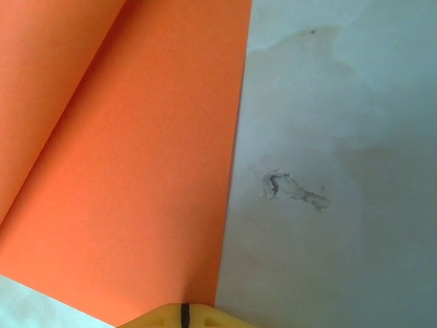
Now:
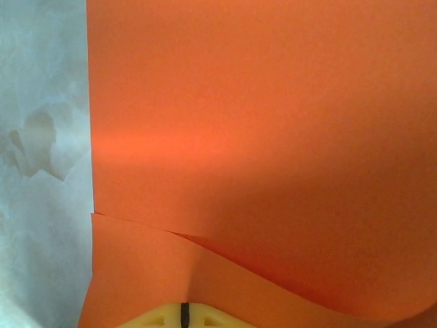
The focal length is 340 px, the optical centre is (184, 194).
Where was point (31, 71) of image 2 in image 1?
out of view
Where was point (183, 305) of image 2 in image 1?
on the gripper
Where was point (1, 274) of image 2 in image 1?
out of view
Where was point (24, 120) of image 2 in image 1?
out of view
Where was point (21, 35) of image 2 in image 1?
out of view
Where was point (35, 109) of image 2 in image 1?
out of view
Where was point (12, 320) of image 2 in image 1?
out of view
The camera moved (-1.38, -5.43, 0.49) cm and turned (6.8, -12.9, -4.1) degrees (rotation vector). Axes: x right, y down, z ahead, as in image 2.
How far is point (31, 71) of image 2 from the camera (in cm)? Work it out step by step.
Match in image 1: out of view, so can't triangulate
Estimated depth ≈ 13.3 cm
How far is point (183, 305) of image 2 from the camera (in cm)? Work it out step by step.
Match in image 1: it moves with the camera, so can't triangulate
Estimated depth ≈ 8.8 cm
